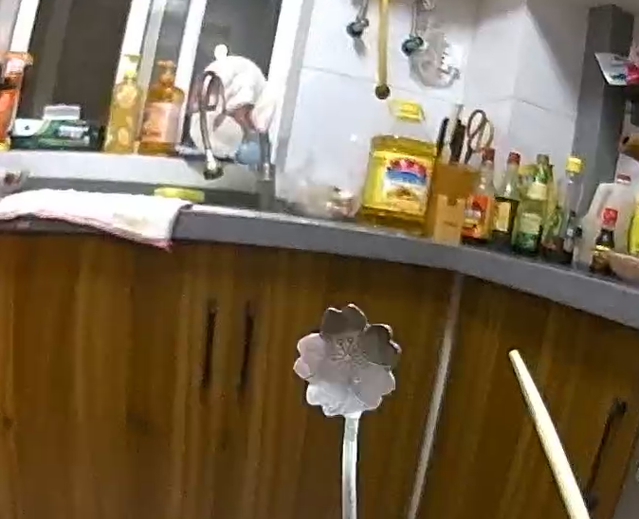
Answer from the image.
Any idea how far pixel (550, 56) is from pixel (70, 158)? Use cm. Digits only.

122

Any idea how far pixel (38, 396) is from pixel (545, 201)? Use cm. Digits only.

115

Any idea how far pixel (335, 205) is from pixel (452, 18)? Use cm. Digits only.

70

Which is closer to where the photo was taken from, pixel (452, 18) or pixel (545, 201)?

pixel (545, 201)

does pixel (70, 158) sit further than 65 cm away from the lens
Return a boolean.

True

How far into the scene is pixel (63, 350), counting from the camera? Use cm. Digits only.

85

